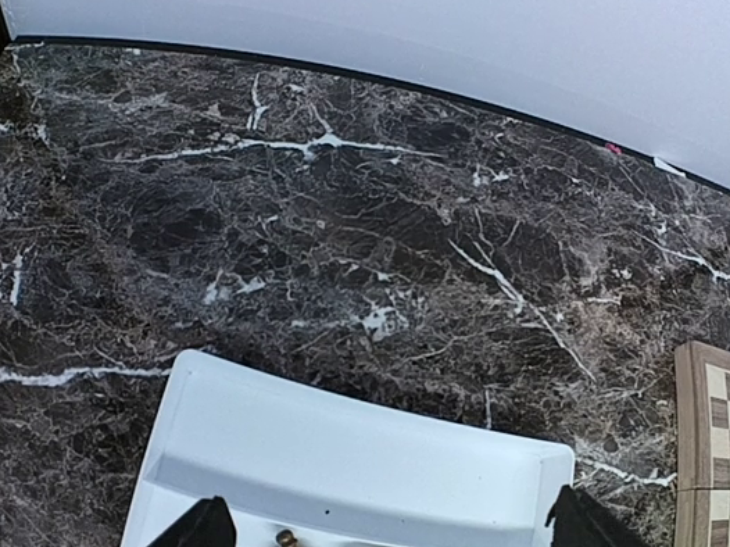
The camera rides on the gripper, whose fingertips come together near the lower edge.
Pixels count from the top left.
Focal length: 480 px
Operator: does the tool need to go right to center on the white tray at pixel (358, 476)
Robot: No
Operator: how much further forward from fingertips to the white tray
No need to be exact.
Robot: About 144 mm
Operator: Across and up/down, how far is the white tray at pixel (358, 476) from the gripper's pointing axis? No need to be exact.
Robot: 18 mm to the left and 147 mm down
